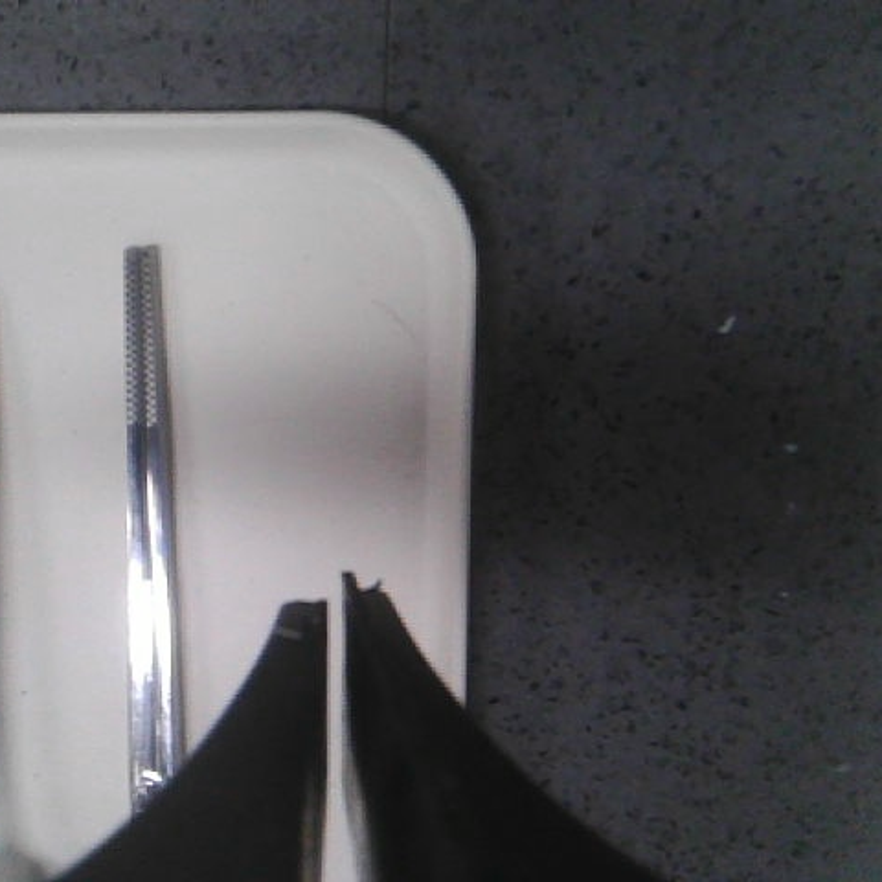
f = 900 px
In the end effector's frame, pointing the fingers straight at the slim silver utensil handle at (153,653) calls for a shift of 0.043 m to the left and 0.057 m down.
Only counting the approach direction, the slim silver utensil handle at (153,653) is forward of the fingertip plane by 0.084 m.
